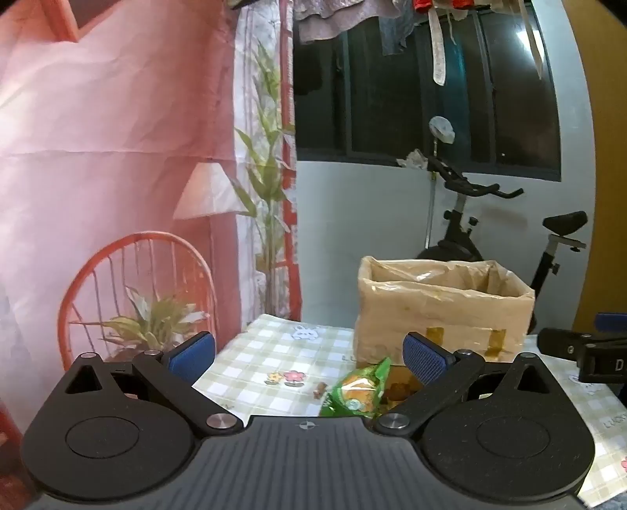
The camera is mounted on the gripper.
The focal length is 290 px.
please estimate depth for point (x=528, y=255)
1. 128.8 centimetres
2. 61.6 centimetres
1
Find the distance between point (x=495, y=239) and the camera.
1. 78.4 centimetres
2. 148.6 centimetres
2
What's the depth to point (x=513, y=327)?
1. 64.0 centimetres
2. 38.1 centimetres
2
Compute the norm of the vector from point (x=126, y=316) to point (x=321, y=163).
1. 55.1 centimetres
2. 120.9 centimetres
2
